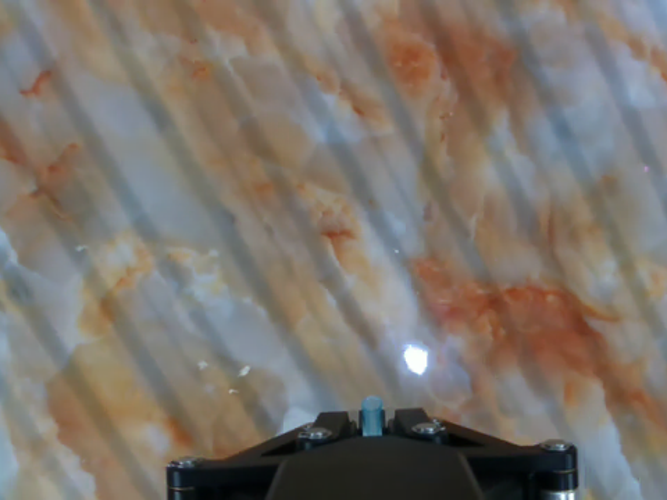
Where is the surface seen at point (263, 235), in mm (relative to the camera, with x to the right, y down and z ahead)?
(-41, -8, 371)

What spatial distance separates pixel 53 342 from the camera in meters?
0.377

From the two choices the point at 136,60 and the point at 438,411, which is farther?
the point at 438,411

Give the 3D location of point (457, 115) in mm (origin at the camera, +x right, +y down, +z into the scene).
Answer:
(72, -78, 363)

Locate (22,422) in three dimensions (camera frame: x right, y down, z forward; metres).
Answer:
(-0.182, 0.102, 0.383)

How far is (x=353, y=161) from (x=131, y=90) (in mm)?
129

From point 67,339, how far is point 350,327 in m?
0.164

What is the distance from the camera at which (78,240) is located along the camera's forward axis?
371 mm

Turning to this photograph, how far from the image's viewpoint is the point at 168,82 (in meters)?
0.360

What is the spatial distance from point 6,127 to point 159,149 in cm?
8.3

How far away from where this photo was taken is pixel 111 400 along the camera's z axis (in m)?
0.381

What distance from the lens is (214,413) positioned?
0.382m

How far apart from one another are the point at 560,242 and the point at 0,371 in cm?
33.8

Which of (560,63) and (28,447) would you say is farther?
(28,447)

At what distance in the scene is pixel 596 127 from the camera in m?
0.363

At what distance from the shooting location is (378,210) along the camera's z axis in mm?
369

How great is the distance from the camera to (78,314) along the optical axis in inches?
14.79

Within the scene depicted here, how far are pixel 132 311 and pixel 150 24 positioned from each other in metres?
0.162

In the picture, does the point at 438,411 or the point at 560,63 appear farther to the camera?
the point at 438,411

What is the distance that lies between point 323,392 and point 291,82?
0.602 feet

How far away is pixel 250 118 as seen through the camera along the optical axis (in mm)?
363
